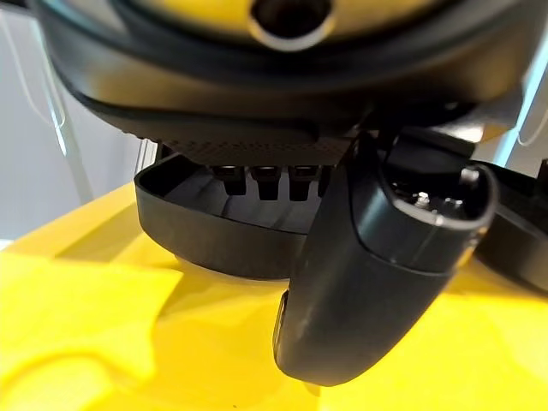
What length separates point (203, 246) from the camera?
0.146m

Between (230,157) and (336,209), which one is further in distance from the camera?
(230,157)

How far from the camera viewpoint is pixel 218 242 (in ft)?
0.470

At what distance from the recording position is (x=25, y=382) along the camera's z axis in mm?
108

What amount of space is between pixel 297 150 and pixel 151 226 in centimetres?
11.7

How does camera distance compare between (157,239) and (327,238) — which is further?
(157,239)

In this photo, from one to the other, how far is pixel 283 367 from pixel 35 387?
4.29 inches

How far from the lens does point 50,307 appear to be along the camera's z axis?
0.470ft

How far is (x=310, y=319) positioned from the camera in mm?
70

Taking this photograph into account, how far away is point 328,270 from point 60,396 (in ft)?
0.417

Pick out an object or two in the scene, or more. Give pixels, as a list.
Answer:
- yellow shelf board (104,343)

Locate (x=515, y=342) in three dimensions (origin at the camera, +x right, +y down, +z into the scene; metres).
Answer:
(0.129, 0.071, 0.142)

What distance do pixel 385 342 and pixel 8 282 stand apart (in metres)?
0.213

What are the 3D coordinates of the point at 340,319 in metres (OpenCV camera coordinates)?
(0.014, 0.026, 0.065)

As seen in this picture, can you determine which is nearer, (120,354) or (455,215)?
(455,215)

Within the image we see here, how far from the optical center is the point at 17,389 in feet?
0.346

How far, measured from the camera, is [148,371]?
0.381ft

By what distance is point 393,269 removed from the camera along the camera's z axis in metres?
0.054
